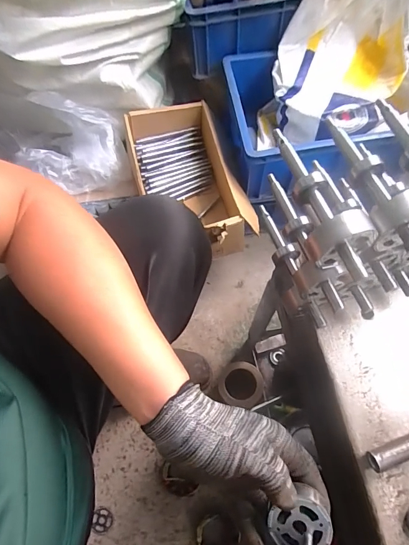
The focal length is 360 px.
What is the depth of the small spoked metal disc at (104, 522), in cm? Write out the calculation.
Edge pixels: (101, 506), (101, 534)
Actual span ≈ 5.8 cm
Apparent span = 534 − 506 = 28 px
Depth = focal length × actual span ÷ apparent span = 360 × 5.8 ÷ 28 = 74.6 cm
